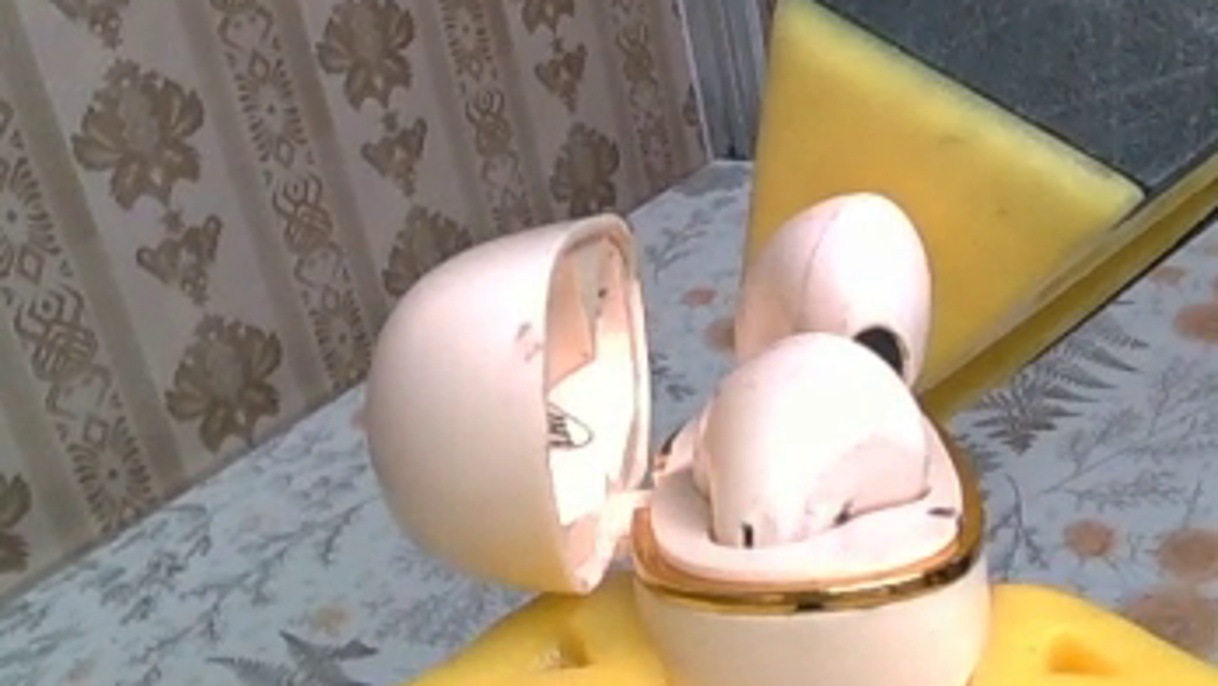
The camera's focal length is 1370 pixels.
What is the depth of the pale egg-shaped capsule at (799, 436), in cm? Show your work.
Actual size ≈ 1.4 cm
Endpoints: (695, 473), (913, 397)
Size in the image = √((913 - 695)² + (473 - 397)²) = 231 px
Depth = focal length · actual size / size in the image = 1370 · 1.4 / 231 = 8.3 cm
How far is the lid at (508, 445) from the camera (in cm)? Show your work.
Actual size ≈ 2.1 cm
Endpoints: (499, 241), (515, 587)
Size in the image = √((515 - 499)² + (587 - 241)²) = 346 px
Depth = focal length · actual size / size in the image = 1370 · 2.1 / 346 = 8.3 cm
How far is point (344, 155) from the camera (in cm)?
75.7
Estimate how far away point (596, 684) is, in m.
0.074
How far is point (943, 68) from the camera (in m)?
0.115
